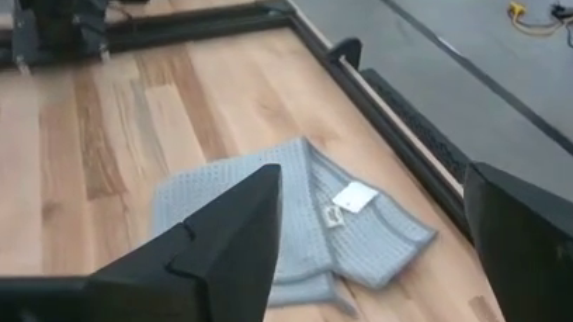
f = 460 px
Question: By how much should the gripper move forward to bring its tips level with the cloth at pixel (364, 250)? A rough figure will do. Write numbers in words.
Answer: twenty-eight centimetres

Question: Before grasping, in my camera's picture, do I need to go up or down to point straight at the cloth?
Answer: down

